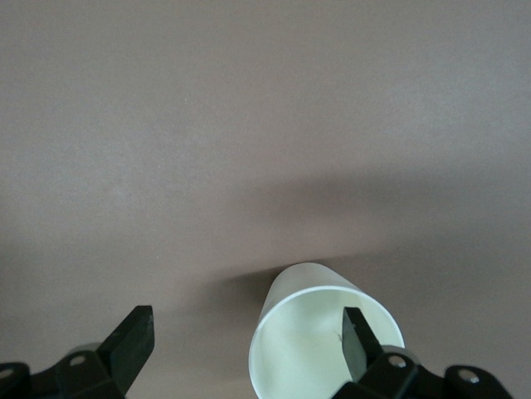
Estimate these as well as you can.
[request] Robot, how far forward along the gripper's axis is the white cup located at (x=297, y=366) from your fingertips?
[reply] approximately 3.5cm
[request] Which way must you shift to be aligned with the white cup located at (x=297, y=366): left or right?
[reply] right
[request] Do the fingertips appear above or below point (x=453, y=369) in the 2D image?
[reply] above
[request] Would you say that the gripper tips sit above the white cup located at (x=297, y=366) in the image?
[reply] yes
